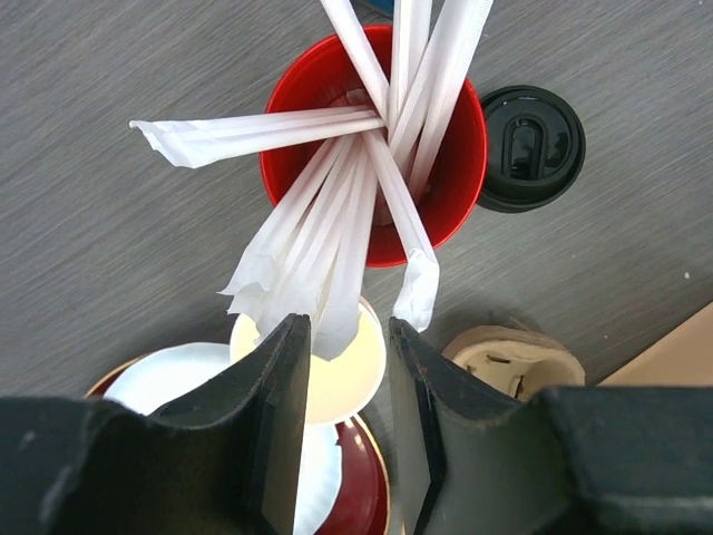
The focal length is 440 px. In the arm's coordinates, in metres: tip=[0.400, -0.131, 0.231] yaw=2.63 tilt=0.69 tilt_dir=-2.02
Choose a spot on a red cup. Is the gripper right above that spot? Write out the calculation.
Red cup: pixel (323, 75)
Spot straight below the gripper: (351, 303)
Error right in the image ≈ -0.018 m
Error up in the image ≈ 0.101 m
Image right, in the arm's axes = (cos(yaw), sin(yaw)) = (cos(2.63), sin(2.63)) = (-0.872, 0.490)
Image up, in the arm's axes = (-sin(yaw), cos(yaw)) = (-0.490, -0.872)
Move = error right * image right + error up * image up = -0.018 * (-0.872, 0.490) + 0.101 * (-0.490, -0.872) = (-0.034, -0.097) m
Goal = tip + move = (0.400, -0.131) + (-0.034, -0.097) = (0.366, -0.228) m
Length of the move = sqrt((-0.034)^2 + (-0.097)^2) = 0.103 m
Lined up (within 0.02 m)? 0.103 >= 0.02, so no
